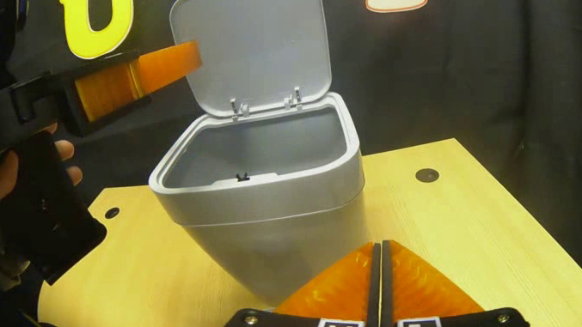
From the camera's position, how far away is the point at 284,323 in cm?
7.5

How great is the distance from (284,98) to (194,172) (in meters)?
0.161

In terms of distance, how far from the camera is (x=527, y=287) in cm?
25.5

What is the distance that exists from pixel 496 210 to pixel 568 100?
397 millimetres

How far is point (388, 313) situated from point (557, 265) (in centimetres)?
42.4

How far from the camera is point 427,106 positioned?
0.668 m

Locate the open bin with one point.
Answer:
(259,192)

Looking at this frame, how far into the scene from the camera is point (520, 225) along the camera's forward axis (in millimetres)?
355

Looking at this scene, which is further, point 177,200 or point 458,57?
point 458,57

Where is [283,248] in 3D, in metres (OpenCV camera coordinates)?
(-0.012, 0.091, 0.255)

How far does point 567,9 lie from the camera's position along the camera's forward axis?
289mm

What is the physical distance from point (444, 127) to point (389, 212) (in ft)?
1.297

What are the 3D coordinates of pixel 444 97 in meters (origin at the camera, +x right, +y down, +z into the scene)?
(0.416, -0.205, 0.649)

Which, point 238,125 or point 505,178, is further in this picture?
point 505,178

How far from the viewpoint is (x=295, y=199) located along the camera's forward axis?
0.711 feet

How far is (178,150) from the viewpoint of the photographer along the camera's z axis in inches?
11.81

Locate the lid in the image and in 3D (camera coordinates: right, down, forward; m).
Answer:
(252,40), at (-0.057, -0.164, 0.306)

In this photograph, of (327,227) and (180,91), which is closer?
(327,227)

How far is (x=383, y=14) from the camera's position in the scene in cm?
54.2
